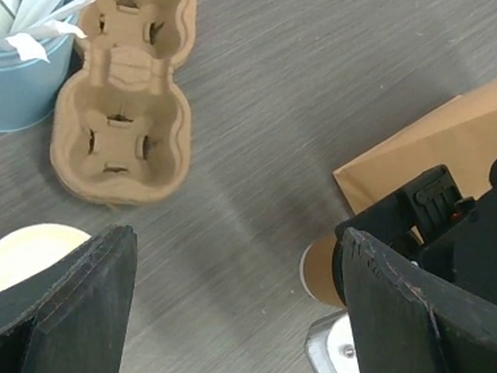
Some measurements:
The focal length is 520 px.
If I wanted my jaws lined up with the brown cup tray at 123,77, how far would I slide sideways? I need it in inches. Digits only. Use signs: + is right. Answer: -3.7
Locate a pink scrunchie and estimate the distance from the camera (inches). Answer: No pink scrunchie in view
